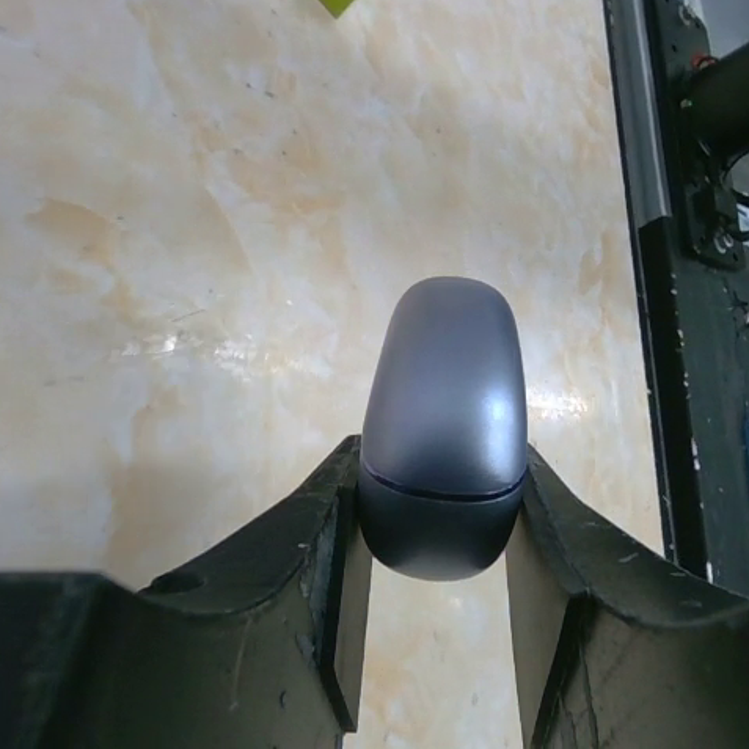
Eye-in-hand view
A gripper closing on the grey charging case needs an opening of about 1.1 in.
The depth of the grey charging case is 4.5 in.
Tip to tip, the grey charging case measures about 2.2 in.
